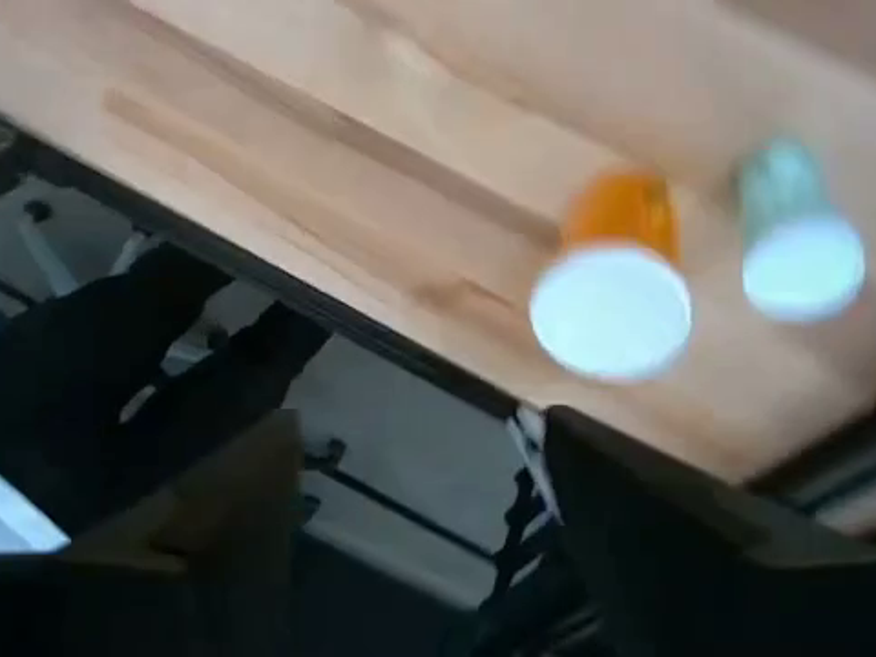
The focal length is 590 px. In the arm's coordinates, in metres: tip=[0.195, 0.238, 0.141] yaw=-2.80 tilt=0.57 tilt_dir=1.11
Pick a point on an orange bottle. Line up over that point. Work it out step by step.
Orange bottle: pixel (617, 274)
Going straight down, the gripper lands at: (579, 124)
Gap right in the image: about 0.026 m
Gap up in the image: about -0.014 m
Image right, in the arm's axes = (cos(yaw), sin(yaw)) = (cos(-2.80), sin(-2.80)) = (-0.942, -0.335)
Image up, in the arm's axes = (-sin(yaw), cos(yaw)) = (0.335, -0.942)
Move = gap right * image right + gap up * image up = 0.026 * (-0.942, -0.335) + (-0.014) * (0.335, -0.942) = (-0.029, 0.004) m
Goal = tip + move = (0.195, 0.238) + (-0.029, 0.004) = (0.166, 0.242) m
Distance to move = sqrt((-0.029)^2 + 0.004^2) = 0.029 m
Lined up before moving (within 0.02 m)? 0.029 >= 0.02, so no
